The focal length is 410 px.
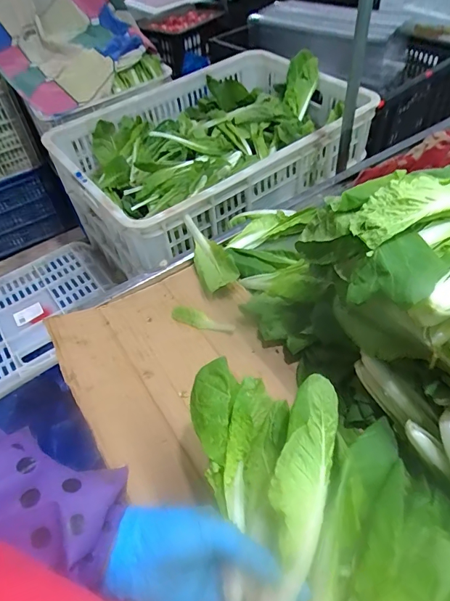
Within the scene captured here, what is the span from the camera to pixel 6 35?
3.871 feet

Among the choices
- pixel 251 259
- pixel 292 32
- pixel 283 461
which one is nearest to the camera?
pixel 283 461

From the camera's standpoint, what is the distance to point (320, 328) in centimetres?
49.2

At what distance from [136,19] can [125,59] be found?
57.1 centimetres

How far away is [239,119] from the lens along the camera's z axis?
2.934ft

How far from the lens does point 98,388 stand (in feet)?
1.632

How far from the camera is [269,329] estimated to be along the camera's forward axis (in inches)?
21.41

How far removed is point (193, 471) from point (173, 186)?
0.516 metres

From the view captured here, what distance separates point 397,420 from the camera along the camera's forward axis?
43.4cm

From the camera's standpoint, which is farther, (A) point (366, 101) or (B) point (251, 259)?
(A) point (366, 101)

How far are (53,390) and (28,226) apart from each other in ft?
3.162

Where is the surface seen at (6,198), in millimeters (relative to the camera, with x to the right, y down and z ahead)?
(-789, -367, 1466)

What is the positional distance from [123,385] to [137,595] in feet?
0.805

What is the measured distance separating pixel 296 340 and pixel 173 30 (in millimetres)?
1765

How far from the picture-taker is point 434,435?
1.306 ft

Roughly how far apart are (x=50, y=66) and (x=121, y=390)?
1.036 m

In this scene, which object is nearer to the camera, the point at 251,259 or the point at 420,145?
the point at 251,259

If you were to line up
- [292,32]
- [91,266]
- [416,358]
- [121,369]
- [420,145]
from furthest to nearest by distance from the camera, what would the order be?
[292,32] → [91,266] → [420,145] → [121,369] → [416,358]

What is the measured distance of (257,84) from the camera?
1.032 m

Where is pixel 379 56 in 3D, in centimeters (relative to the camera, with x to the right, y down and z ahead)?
(38.2, -60.3, 101.6)

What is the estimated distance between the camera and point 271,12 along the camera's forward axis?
113.0cm

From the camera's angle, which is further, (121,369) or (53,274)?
(53,274)

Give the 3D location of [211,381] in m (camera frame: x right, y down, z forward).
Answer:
(-0.012, 0.073, 0.372)
